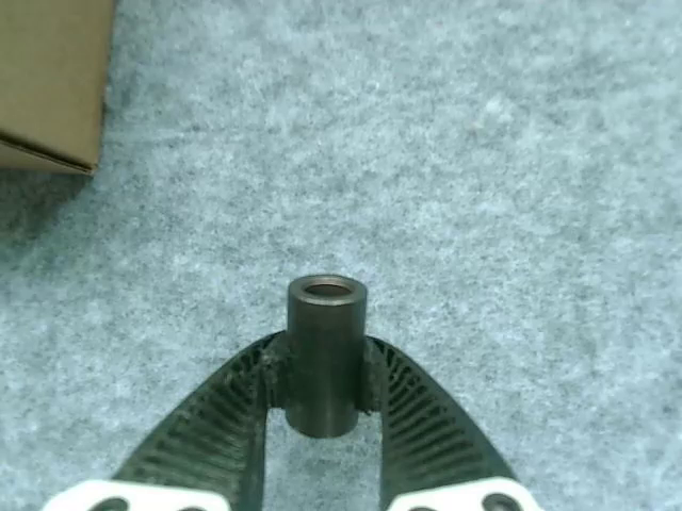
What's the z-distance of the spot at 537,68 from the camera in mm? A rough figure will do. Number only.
145
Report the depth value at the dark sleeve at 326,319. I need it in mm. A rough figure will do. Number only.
108
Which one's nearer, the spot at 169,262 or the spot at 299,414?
spot at 299,414
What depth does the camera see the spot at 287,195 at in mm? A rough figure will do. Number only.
150
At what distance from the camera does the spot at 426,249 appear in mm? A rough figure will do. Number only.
145
